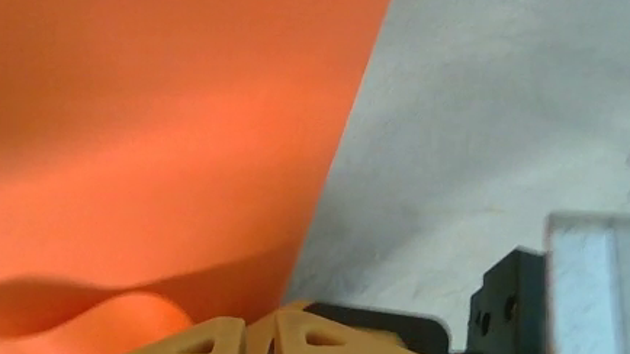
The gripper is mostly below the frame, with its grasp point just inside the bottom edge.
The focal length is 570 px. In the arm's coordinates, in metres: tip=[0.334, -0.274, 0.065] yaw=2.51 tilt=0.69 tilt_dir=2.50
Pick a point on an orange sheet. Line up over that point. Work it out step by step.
Orange sheet: pixel (185, 12)
Where the gripper would land: (119, 210)
Error right in the picture ≈ 0.019 m
Error up in the picture ≈ 0.042 m
Picture right, in the arm's axes = (cos(yaw), sin(yaw)) = (cos(2.51), sin(2.51)) = (-0.807, 0.590)
Picture up, in the arm's axes = (-sin(yaw), cos(yaw)) = (-0.590, -0.807)
Move = error right * picture right + error up * picture up = 0.019 * (-0.807, 0.590) + 0.042 * (-0.590, -0.807) = (-0.040, -0.023) m
Goal = tip + move = (0.334, -0.274) + (-0.040, -0.023) = (0.294, -0.297) m
Distance to move = sqrt((-0.040)^2 + (-0.023)^2) = 0.046 m
Lined up already (within 0.02 m)? 0.046 >= 0.02, so no
